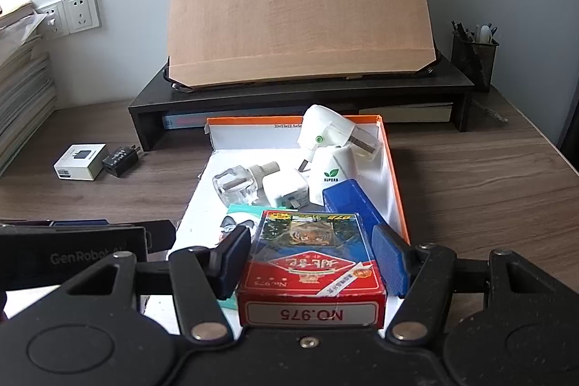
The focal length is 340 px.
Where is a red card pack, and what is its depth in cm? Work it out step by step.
Pixel: (311, 270)
Edges: (245, 267), (378, 270)
Apparent span = sqrt((378 - 245)^2 + (270 - 267)^2) = 133 px
Real span: about 4.7 cm
Distance = focal length * real span / apparent span = 340 * 4.7 / 133 = 12.0 cm
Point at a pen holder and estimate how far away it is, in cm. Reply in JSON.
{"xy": [472, 59], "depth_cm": 55.9}
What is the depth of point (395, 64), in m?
0.449
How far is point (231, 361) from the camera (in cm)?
4.9
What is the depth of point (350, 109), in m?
0.478
